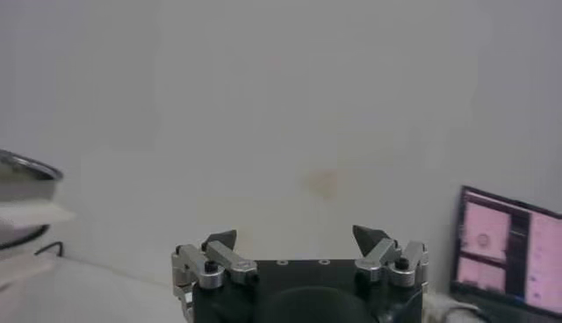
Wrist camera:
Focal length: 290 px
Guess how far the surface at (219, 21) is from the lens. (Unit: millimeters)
about 678 millimeters
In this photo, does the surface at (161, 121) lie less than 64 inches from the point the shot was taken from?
yes
